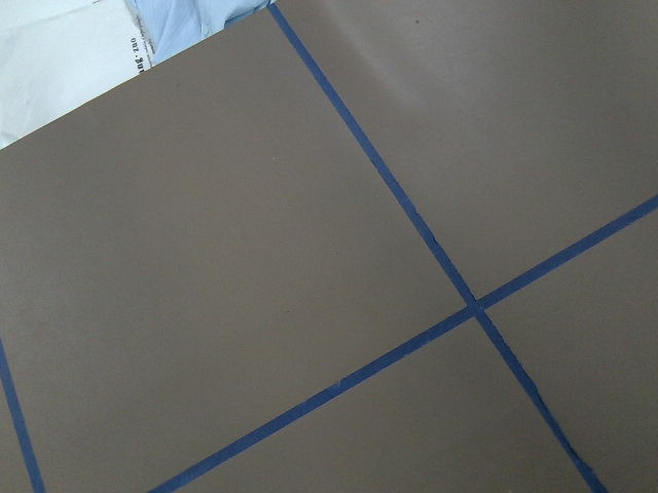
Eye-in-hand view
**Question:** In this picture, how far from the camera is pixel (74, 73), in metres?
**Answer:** 0.664 m

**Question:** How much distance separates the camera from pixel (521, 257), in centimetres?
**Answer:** 41.4 cm

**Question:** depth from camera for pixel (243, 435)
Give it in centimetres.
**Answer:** 39.9 cm

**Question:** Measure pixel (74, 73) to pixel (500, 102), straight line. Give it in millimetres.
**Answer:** 567 mm

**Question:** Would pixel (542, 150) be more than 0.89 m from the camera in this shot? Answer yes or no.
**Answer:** no

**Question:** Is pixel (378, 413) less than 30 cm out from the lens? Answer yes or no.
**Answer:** no

